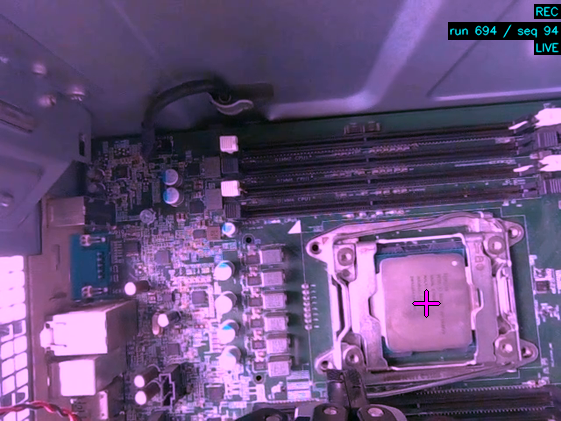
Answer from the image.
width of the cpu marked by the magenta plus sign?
1.7 inches
